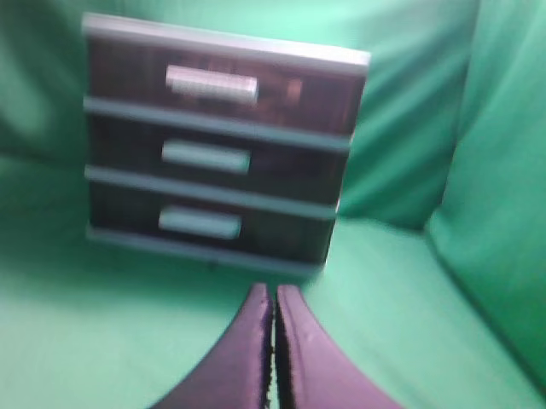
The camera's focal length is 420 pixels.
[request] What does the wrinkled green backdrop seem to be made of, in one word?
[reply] Fabric
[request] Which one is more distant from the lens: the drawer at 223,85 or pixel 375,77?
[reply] Pixel 375,77
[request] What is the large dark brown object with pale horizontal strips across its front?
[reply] It is a small cabinet with stacked drawers.
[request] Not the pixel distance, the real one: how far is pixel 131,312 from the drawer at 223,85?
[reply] 26.8 centimeters
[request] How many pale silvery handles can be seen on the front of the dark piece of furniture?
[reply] Three handles
